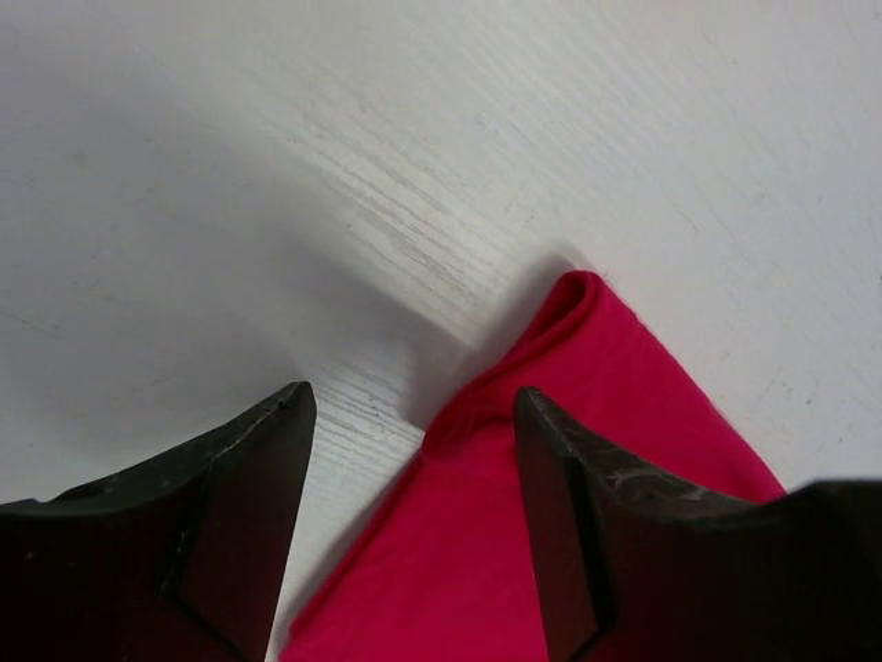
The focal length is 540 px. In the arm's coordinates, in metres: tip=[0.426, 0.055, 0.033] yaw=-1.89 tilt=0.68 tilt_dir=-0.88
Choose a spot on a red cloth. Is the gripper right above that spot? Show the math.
Red cloth: at (433, 586)
Where the gripper would land: (394, 378)
Offset right in the picture: about 0.012 m
Offset up in the picture: about -0.084 m
Picture right, in the arm's axes = (cos(yaw), sin(yaw)) = (cos(-1.89), sin(-1.89)) = (-0.314, -0.949)
Picture up, in the arm's axes = (-sin(yaw), cos(yaw)) = (0.949, -0.314)
Move = offset right * picture right + offset up * picture up = 0.012 * (-0.314, -0.949) + (-0.084) * (0.949, -0.314) = (-0.083, 0.015) m
Target = tip + move = (0.426, 0.055) + (-0.083, 0.015) = (0.343, 0.070) m
Distance to move = sqrt((-0.083)^2 + 0.015^2) = 0.084 m
Lined up (within 0.02 m)? 0.084 >= 0.02, so no
